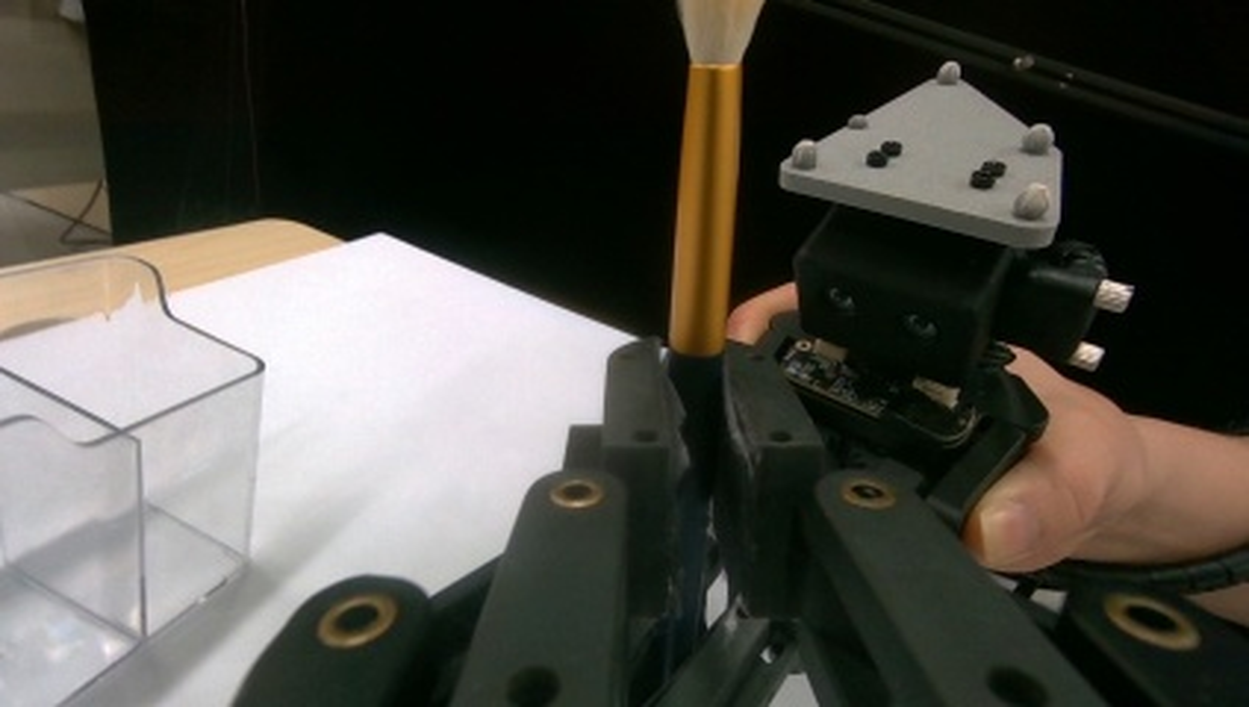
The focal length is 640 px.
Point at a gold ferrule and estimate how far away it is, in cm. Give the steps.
Pixel: (714, 92)
Endpoints: (696, 355), (716, 67)
Size in the image = sqrt((716 - 696)^2 + (355 - 67)^2) = 289 px
Real size ≈ 3.9 cm
Depth = focal length * real size / size in the image = 640 * 3.9 / 289 = 8.6 cm
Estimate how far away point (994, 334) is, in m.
0.146
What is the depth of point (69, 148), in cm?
137.0
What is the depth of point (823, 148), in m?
0.142
